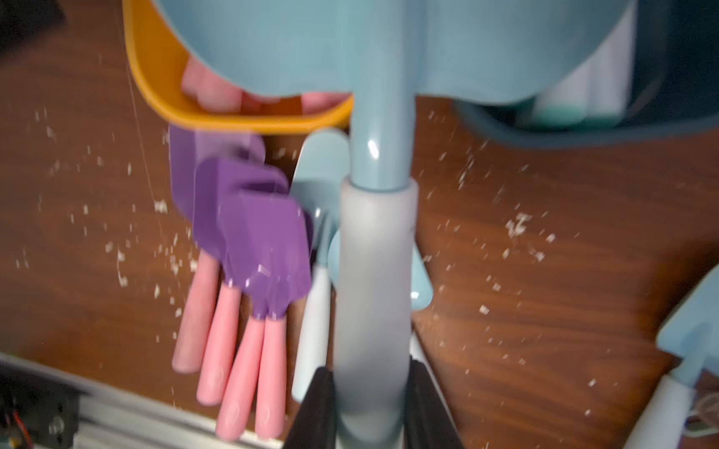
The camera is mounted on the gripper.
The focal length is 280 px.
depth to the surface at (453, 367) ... 24.1 cm.
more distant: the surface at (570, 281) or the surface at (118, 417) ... The surface at (118, 417).
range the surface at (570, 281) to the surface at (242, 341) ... 28.2 cm.
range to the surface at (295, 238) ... 21.6 cm.
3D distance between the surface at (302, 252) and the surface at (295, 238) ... 1.2 cm.
